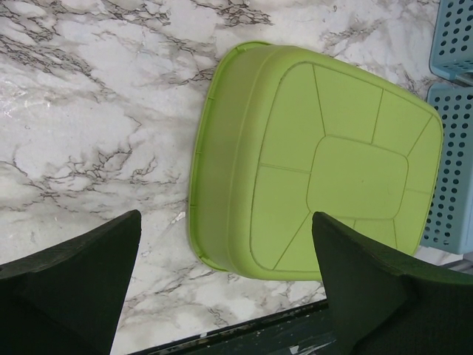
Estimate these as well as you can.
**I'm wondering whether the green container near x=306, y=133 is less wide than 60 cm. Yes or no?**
Yes.

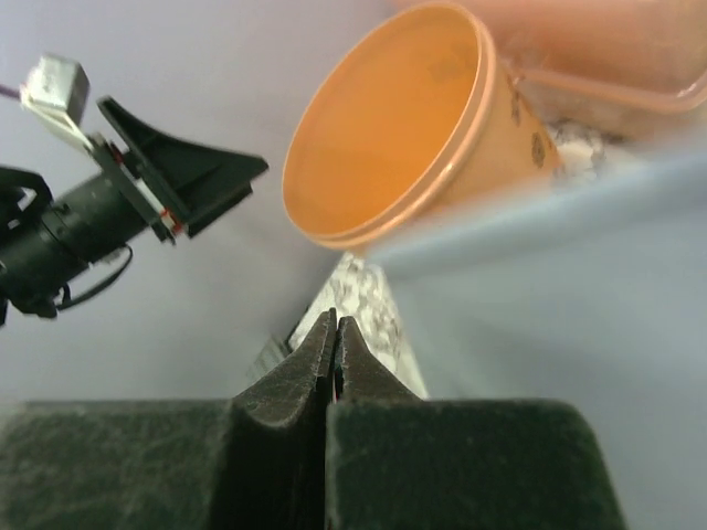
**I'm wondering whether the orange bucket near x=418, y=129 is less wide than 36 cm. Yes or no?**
Yes.

